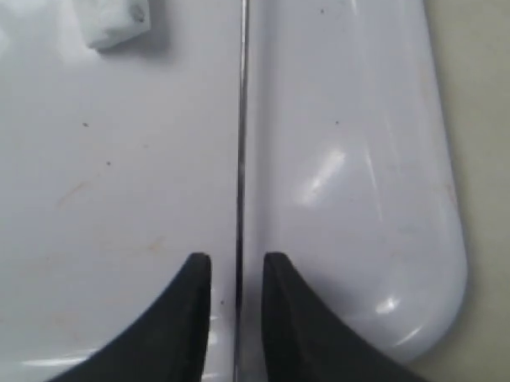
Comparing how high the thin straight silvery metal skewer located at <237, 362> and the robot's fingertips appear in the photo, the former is lower.
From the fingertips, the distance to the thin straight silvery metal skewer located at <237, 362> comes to 2.8 centimeters.
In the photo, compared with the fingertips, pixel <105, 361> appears lower.
